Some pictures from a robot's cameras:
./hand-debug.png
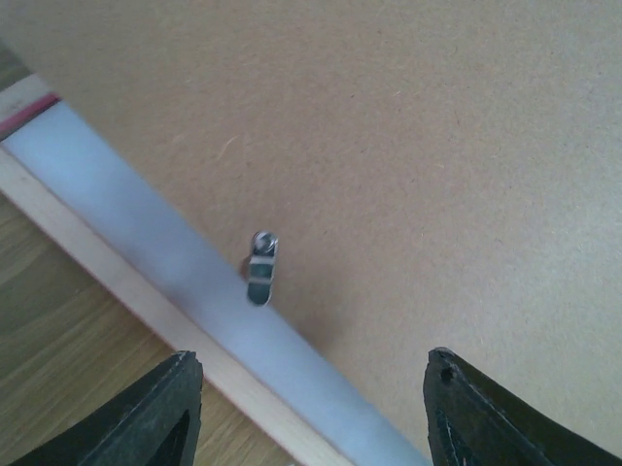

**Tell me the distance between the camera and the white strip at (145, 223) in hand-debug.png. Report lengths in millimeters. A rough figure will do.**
Roughly 199 mm from the viewpoint.

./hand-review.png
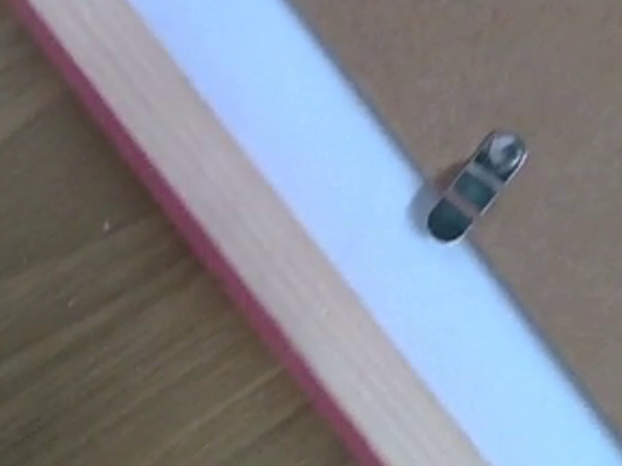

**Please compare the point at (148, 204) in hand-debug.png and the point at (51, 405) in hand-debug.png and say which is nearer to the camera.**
The point at (51, 405) in hand-debug.png is closest.

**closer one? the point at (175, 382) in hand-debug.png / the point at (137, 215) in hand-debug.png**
It looks like the point at (175, 382) in hand-debug.png is nearer.

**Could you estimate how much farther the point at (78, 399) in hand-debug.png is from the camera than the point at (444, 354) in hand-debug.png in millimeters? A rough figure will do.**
My estimate is 81 mm.

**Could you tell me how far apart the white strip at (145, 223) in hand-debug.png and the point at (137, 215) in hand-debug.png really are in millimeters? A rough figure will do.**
About 6 mm apart.

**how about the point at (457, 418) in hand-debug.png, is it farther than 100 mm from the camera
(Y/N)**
N

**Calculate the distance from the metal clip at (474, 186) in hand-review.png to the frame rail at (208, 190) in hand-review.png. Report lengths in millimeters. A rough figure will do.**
Just about 54 mm.

